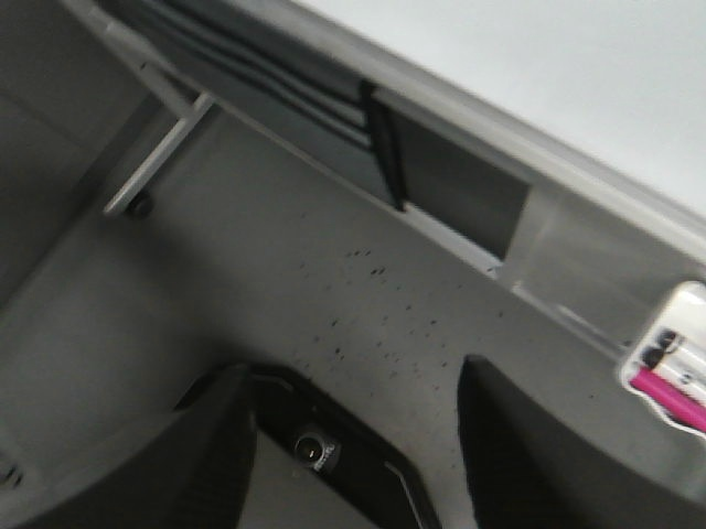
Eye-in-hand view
Query: is pixel (655, 347) closer than 0.3 m to the camera
Result: No.
Query: is pixel (649, 449) closer than 1.4 m to the camera
Result: Yes.
Query: is pixel (213, 363) closer than 0.6 m to the camera
Result: No.
